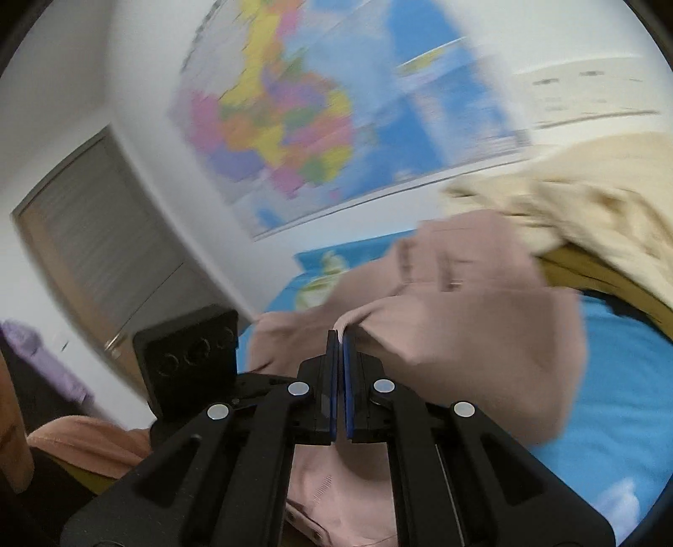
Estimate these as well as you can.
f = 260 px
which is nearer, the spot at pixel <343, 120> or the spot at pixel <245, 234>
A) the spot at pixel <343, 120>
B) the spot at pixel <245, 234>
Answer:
A)
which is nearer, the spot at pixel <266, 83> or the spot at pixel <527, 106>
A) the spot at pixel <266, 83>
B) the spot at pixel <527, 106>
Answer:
B)
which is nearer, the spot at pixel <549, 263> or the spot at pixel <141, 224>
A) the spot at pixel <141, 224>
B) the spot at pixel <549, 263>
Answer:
B)
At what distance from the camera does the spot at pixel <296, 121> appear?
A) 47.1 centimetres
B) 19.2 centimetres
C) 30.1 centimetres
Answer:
A)
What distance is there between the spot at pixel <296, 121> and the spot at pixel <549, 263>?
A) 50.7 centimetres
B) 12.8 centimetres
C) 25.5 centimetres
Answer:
A)
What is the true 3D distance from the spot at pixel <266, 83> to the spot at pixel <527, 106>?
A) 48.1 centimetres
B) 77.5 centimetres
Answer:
A)
